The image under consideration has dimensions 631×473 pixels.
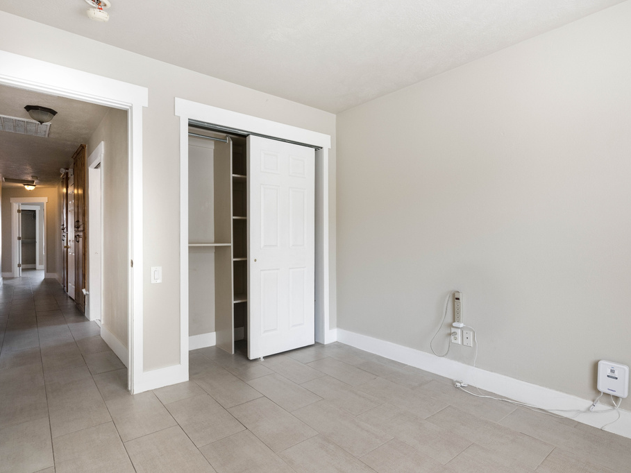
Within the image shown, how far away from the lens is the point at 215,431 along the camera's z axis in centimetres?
227

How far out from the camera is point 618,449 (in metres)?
2.12

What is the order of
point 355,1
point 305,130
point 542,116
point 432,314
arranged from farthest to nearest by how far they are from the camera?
point 305,130
point 432,314
point 542,116
point 355,1

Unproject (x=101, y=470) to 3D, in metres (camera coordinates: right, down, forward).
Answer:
(-1.09, 1.19, 1.88)

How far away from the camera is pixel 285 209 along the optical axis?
3.83m

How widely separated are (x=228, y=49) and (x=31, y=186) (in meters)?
9.21

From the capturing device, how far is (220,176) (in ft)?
13.1

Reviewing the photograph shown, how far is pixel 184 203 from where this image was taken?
122 inches

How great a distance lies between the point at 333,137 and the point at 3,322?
16.6 ft

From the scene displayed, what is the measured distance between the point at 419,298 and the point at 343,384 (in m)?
1.03

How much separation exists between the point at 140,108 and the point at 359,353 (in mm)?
2991

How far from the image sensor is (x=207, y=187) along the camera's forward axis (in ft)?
13.6

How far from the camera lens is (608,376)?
2.31 m

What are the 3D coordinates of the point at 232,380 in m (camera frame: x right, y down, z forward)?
(-0.69, 1.19, 3.08)

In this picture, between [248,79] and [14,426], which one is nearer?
[14,426]

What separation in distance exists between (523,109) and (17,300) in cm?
816

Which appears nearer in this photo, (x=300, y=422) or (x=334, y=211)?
(x=300, y=422)

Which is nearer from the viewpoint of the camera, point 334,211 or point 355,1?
point 355,1

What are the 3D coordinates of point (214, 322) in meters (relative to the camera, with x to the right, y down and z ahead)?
(-1.13, 0.95, 4.12)

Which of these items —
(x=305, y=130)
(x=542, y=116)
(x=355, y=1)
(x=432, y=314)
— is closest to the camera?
(x=355, y=1)

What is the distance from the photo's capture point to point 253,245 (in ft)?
11.8

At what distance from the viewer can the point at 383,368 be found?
338 centimetres

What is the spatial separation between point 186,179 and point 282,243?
45.6 inches
